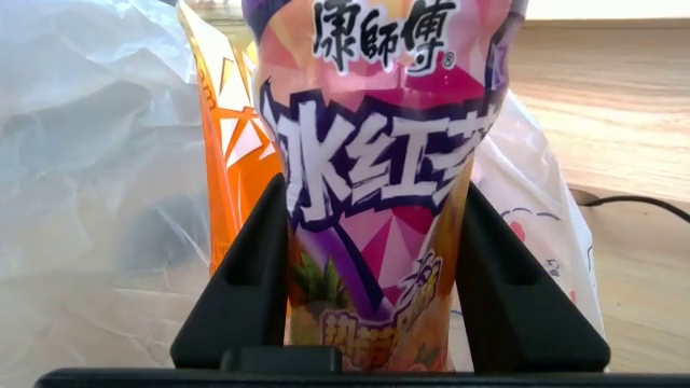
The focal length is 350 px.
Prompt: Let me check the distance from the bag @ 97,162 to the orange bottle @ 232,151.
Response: 4.4 in.

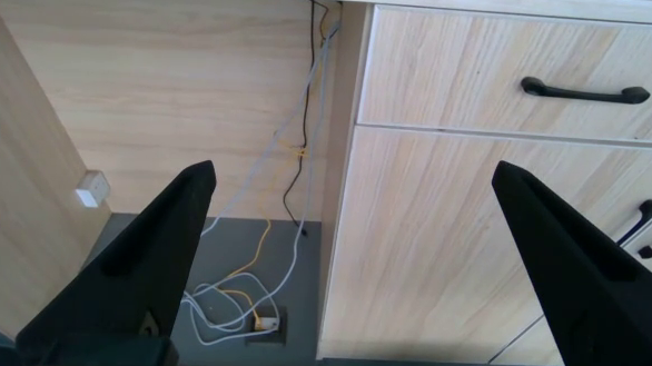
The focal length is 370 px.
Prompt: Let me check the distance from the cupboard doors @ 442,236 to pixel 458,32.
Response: 12.5 in.

